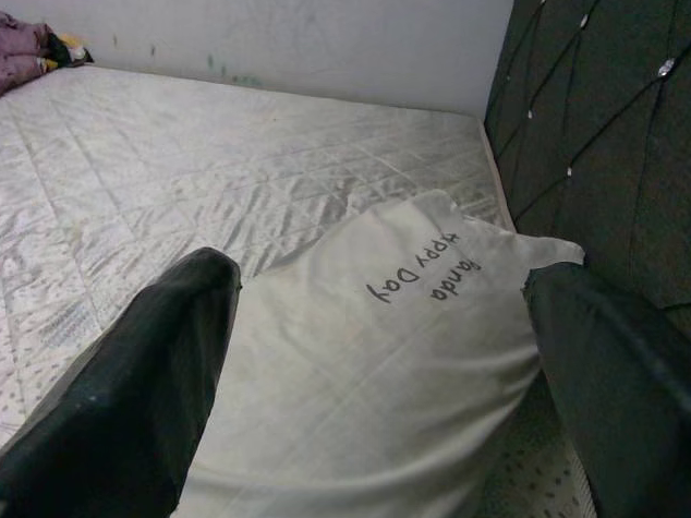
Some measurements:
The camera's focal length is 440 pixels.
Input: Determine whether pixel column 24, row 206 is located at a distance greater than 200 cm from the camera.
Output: no
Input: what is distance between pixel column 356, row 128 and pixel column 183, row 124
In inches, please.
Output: My estimate is 17.1 in.
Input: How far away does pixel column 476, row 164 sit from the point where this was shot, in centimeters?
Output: Somewhere near 103.8 cm.
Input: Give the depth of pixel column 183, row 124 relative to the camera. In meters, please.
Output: I'd say 1.091 m.
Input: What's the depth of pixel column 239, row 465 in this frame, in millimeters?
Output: I'd estimate 307 mm.
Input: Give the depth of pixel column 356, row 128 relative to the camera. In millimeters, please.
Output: It's 1152 mm away.
